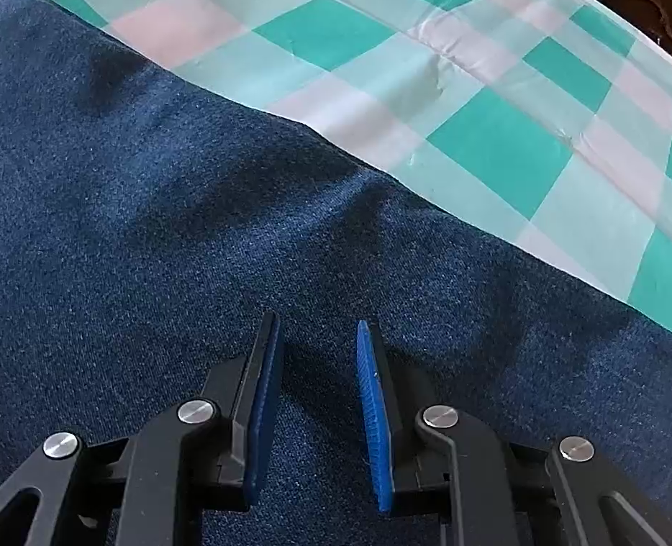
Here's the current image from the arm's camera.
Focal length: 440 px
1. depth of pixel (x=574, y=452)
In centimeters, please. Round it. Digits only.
7
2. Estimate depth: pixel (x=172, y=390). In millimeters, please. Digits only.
114
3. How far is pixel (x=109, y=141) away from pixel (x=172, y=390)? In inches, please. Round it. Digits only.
4
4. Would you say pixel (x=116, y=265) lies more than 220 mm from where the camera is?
Nope
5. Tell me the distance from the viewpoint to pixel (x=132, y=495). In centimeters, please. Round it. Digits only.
6
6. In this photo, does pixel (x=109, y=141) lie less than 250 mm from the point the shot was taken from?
Yep
